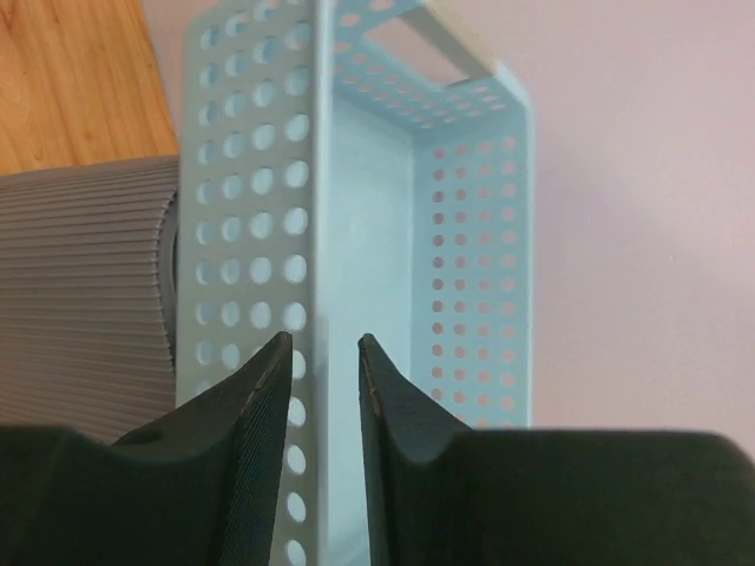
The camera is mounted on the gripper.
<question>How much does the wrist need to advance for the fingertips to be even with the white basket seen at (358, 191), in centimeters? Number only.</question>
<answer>15.3</answer>
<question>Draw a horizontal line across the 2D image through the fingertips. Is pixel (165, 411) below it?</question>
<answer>yes</answer>
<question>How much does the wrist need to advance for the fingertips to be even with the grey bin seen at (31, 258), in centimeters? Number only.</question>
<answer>10.3</answer>
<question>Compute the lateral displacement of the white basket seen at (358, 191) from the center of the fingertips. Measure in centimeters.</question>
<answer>1.3 right</answer>
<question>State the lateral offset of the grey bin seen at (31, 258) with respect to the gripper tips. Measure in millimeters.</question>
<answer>164 left</answer>
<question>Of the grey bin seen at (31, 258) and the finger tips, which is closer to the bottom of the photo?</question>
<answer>the finger tips</answer>
